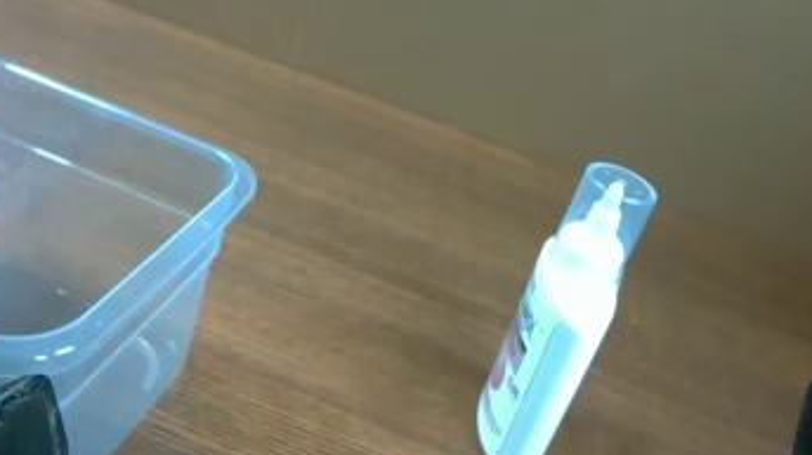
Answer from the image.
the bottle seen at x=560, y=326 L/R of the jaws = Right
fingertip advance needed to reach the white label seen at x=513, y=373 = 181 millimetres
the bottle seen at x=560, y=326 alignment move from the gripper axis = Right by 41 millimetres, down by 120 millimetres
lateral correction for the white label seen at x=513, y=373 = Right
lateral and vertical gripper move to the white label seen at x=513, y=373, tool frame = Right by 25 millimetres, down by 154 millimetres
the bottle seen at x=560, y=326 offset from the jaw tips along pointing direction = 169 millimetres
